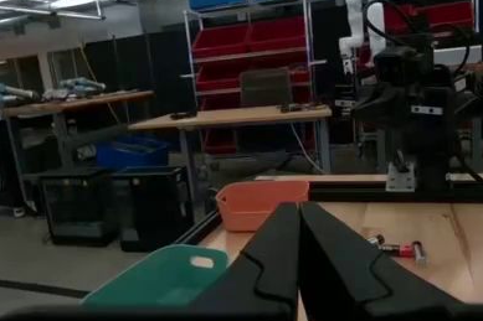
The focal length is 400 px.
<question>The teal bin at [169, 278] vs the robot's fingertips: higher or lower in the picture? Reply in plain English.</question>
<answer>In the picture, the teal bin at [169, 278] appears lower than the robot's fingertips.</answer>
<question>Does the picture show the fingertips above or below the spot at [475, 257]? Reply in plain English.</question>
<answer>In the picture, the fingertips are above the spot at [475, 257].</answer>
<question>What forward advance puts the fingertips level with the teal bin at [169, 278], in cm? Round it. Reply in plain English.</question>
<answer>Along the tool axis, the teal bin at [169, 278] sits beyond the tool tip by 31 centimetres.</answer>
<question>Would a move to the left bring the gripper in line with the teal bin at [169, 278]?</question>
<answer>yes</answer>
